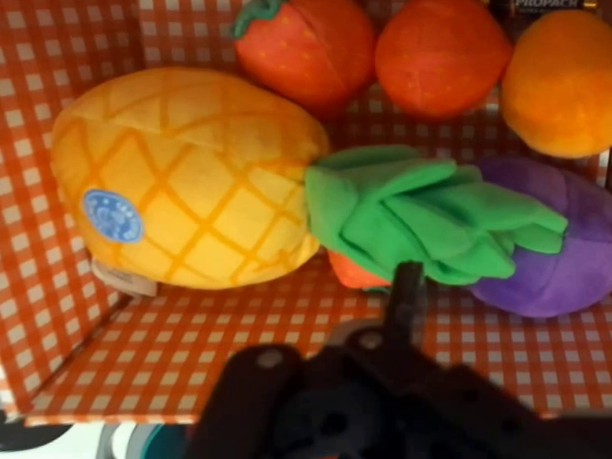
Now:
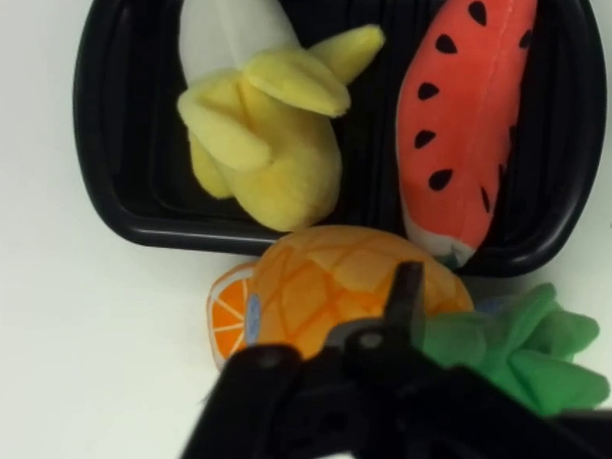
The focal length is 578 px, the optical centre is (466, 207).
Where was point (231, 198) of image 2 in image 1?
out of view
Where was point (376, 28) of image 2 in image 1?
out of view
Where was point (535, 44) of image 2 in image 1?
out of view
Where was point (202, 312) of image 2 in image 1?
out of view
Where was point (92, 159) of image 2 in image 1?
out of view
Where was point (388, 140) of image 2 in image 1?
out of view
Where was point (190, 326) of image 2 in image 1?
out of view
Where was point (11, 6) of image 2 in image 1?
out of view
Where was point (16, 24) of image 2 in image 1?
out of view
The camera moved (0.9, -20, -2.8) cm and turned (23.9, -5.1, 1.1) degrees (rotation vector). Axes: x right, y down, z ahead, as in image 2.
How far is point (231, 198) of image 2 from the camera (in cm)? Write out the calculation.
In image 1: out of view, so can't triangulate
Depth ~ 30.2 cm
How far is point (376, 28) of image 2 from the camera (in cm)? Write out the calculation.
In image 1: out of view, so can't triangulate
Depth ~ 28.7 cm
